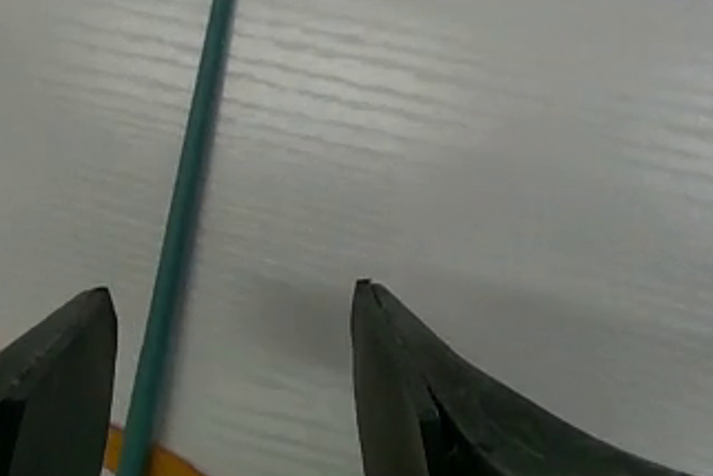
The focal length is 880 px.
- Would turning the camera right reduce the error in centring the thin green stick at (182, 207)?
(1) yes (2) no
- 2
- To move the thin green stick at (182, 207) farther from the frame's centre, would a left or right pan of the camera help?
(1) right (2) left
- 1
